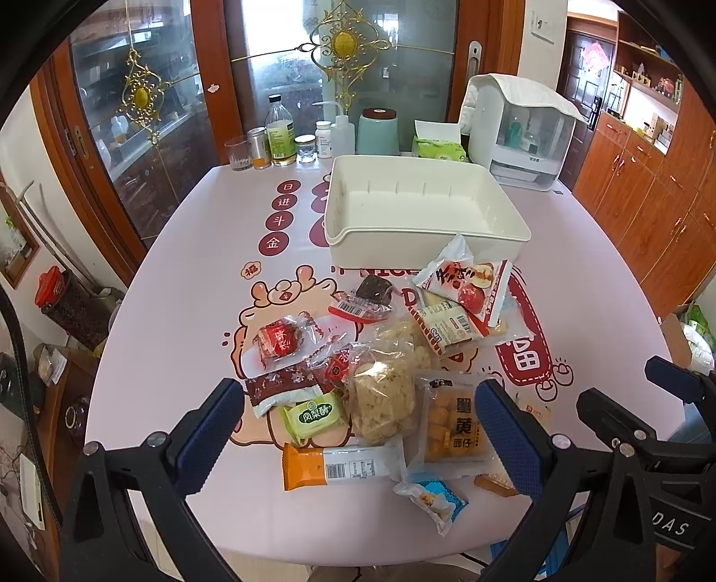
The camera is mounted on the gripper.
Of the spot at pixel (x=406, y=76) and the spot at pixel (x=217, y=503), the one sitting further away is the spot at pixel (x=406, y=76).
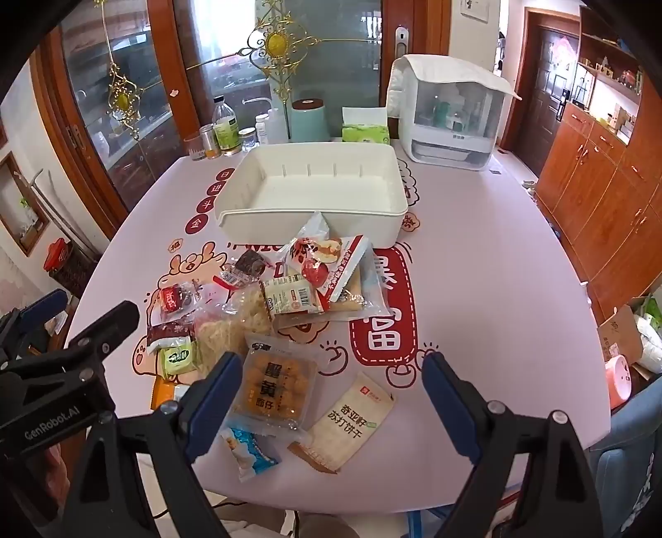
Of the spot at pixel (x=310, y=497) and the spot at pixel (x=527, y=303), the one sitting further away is the spot at pixel (x=527, y=303).
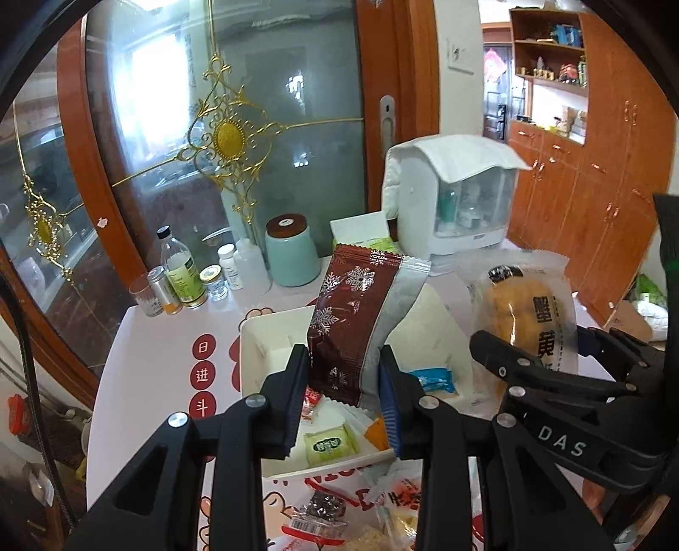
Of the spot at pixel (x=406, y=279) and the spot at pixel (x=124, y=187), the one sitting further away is the spot at pixel (x=124, y=187).
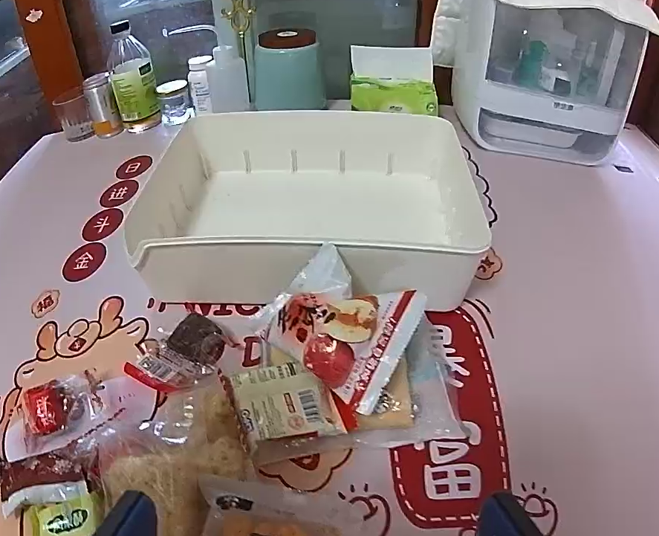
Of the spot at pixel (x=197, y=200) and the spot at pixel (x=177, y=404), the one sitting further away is the spot at pixel (x=197, y=200).
